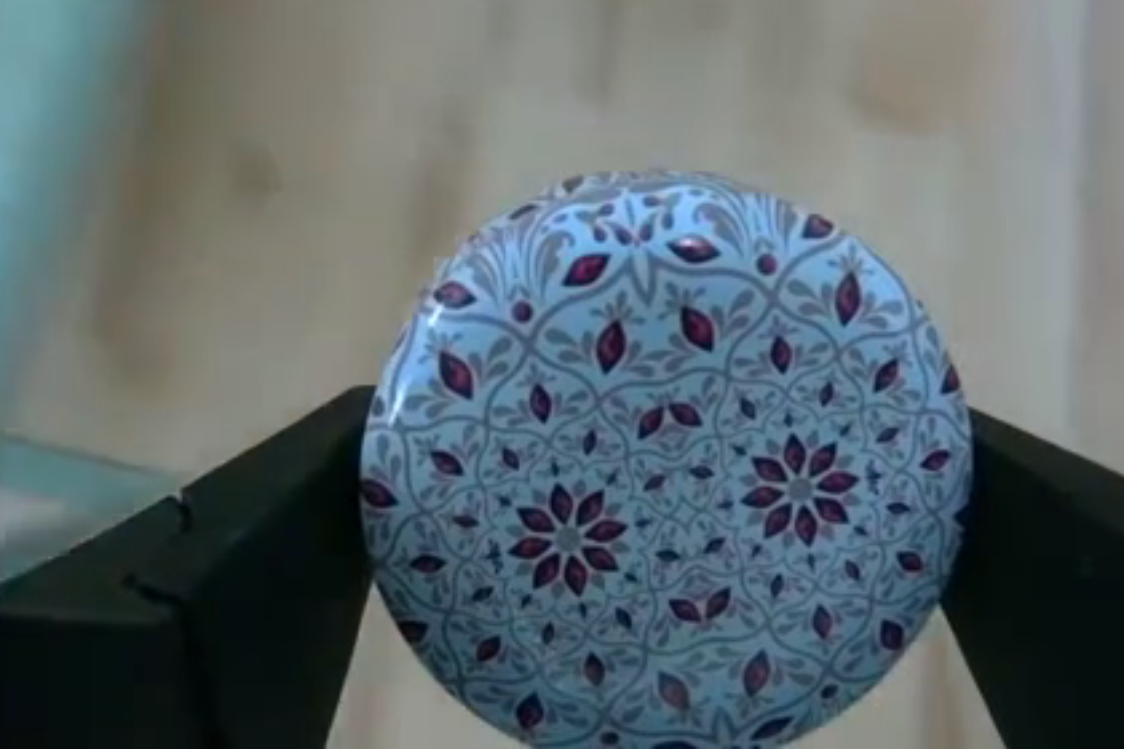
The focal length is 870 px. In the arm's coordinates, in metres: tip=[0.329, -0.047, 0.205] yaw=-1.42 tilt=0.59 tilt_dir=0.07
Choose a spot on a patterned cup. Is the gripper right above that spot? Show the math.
Patterned cup: pixel (673, 450)
Where the gripper would land: (649, 427)
Error right in the image: about -0.002 m
Error up in the image: about -0.004 m
Image right, in the arm's axes = (cos(yaw), sin(yaw)) = (cos(-1.42), sin(-1.42)) = (0.150, -0.989)
Image up, in the arm's axes = (-sin(yaw), cos(yaw)) = (0.989, 0.150)
Move = error right * image right + error up * image up = -0.002 * (0.150, -0.989) + (-0.004) * (0.989, 0.150) = (-0.004, 0.001) m
New position = tip + move = (0.329, -0.047) + (-0.004, 0.001) = (0.325, -0.046) m
Distance to move = sqrt((-0.004)^2 + 0.001^2) = 0.004 m
Lined up (within 0.02 m)? 0.004 < 0.02, so yes
